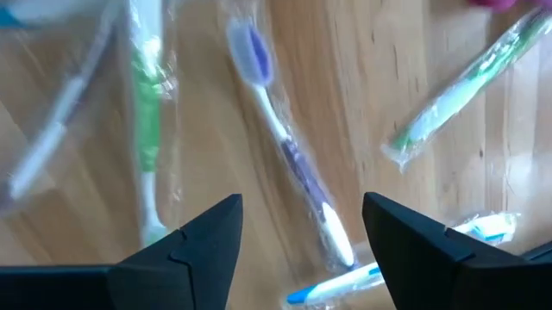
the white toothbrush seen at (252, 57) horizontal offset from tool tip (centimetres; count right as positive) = -2.5
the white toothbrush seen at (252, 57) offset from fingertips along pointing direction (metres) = 0.048
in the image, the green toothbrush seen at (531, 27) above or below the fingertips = above
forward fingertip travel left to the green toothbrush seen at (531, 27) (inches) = 3.6
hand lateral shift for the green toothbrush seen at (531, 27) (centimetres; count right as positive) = 14.3
